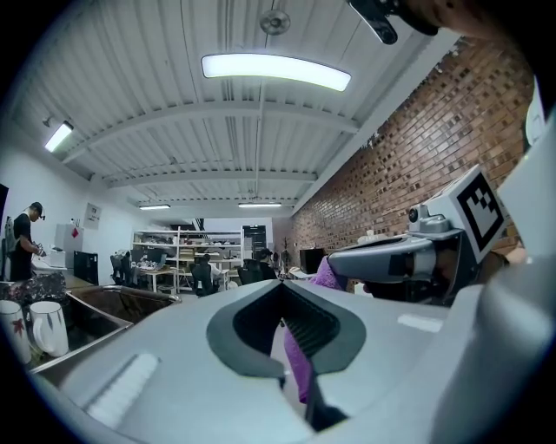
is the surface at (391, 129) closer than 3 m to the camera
yes
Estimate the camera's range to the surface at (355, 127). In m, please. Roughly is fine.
1.8 m
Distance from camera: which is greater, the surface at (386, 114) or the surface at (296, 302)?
the surface at (386, 114)
